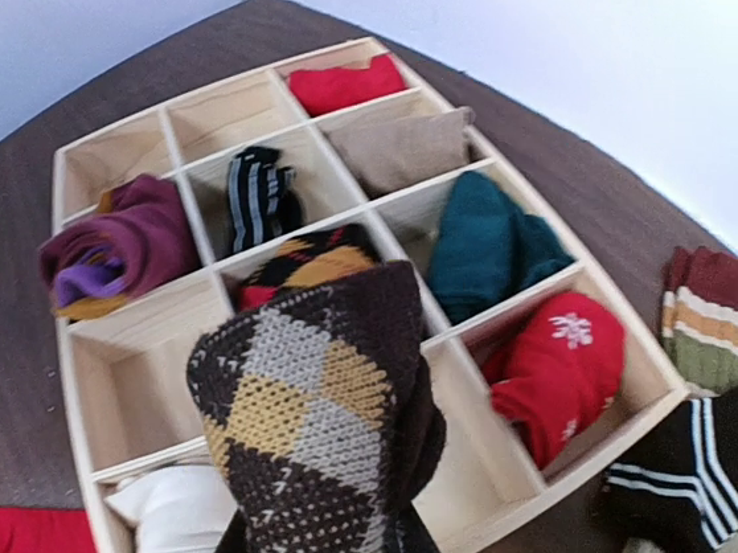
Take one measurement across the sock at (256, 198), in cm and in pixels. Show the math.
Physical size ~ 4.0 cm
Endpoints: (229, 201), (295, 196)
Apparent size = sqrt((295 - 229)**2 + (201 - 196)**2) = 66 px
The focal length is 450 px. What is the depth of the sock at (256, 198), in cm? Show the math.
Depth = focal length * physical size / apparent size = 450 * 4.0 / 66 = 27.3 cm
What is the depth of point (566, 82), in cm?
32.0
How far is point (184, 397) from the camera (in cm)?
23.6
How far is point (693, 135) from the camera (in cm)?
24.9
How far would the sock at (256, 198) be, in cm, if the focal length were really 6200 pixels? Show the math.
Depth = focal length * physical size / apparent size = 6200 * 4.0 / 66 = 375.8 cm
